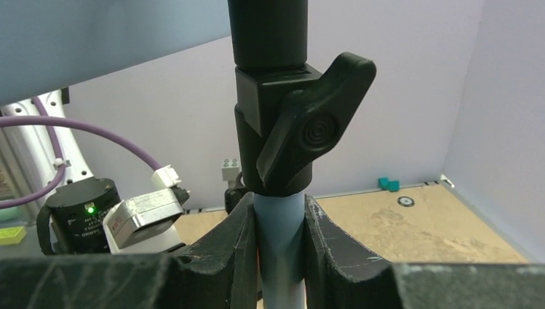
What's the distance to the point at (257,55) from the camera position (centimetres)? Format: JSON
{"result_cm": 9.0}
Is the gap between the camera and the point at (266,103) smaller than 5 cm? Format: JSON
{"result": false}
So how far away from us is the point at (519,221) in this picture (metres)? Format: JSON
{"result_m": 0.621}
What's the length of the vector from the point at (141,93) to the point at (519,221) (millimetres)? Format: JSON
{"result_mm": 828}
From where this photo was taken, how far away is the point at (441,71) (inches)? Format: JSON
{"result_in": 29.2}
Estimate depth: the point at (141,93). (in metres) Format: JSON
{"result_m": 0.677}
